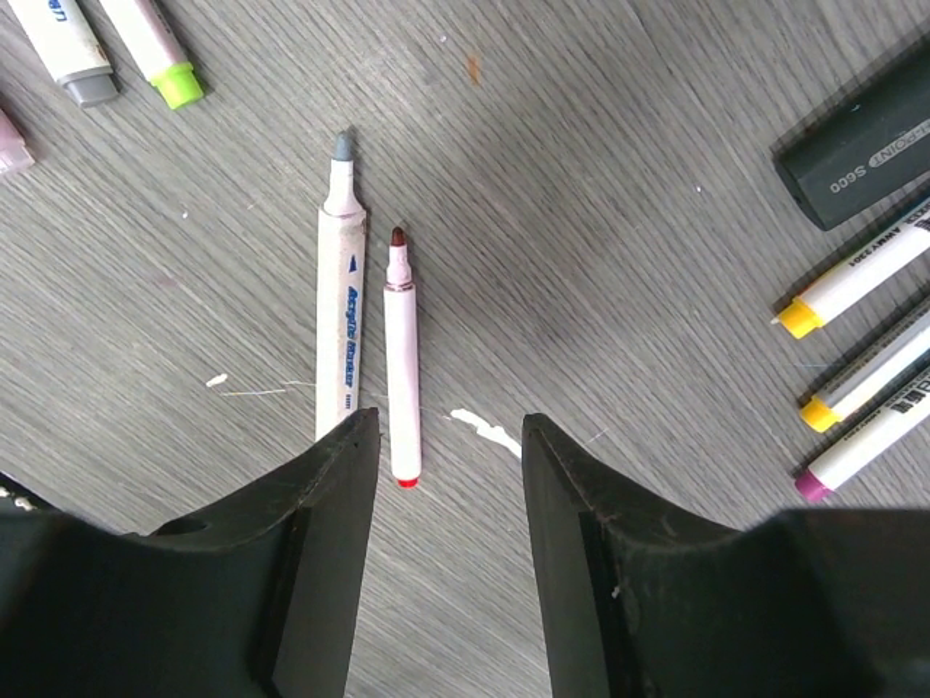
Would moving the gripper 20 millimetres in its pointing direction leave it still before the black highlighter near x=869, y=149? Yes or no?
Yes

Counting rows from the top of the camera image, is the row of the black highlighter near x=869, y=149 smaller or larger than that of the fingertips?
Smaller

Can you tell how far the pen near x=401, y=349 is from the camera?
168 millimetres

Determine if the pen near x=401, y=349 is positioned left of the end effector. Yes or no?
Yes

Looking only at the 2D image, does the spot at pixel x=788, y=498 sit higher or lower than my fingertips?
Lower

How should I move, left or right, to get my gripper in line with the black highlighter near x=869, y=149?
Right

